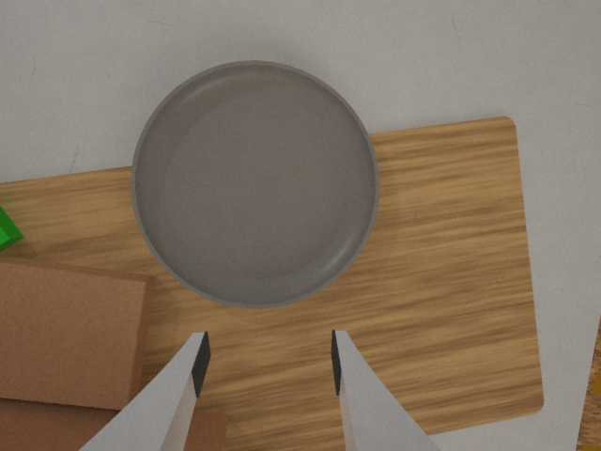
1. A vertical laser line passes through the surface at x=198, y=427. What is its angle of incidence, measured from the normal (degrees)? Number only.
90
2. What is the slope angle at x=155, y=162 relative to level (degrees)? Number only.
29
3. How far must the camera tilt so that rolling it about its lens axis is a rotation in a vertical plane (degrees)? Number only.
84
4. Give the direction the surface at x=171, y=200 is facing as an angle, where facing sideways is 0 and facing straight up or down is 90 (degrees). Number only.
89
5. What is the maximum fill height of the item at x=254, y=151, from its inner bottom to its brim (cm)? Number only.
1.4
